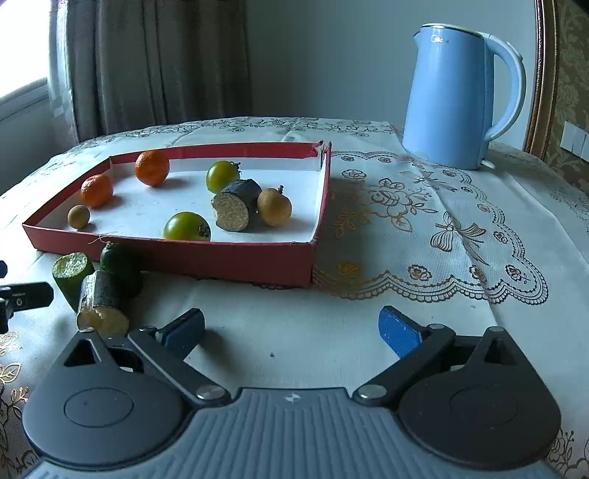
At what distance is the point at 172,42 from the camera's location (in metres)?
0.749

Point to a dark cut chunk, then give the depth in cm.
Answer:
(103, 302), 12.7 cm

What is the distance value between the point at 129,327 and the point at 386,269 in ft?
0.588

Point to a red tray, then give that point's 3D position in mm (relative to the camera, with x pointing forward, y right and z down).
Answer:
[184, 258], at (166, -68, 8)

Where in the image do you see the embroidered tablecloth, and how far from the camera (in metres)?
(423, 236), 0.218 metres

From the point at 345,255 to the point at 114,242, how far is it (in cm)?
16.7

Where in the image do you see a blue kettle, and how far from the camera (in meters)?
[453, 100], 0.311 meters

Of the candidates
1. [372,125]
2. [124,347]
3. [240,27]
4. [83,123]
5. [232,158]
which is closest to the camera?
[124,347]

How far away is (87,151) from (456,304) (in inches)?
29.51

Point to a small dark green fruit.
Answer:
(122,264)

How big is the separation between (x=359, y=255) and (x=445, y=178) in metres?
0.223

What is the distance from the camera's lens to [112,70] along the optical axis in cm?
61.4

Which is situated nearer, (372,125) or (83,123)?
(372,125)

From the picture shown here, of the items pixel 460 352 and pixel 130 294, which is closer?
pixel 460 352

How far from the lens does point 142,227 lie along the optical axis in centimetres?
23.2

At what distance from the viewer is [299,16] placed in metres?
0.876

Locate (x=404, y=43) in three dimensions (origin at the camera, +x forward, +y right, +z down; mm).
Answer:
(774, 429, -766)

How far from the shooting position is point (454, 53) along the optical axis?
10.71 inches

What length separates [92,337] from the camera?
0.236 feet

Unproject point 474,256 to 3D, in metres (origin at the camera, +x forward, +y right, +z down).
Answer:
(0.196, 0.154, 0.009)

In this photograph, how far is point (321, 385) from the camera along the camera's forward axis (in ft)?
0.407

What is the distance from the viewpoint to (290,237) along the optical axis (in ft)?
0.704
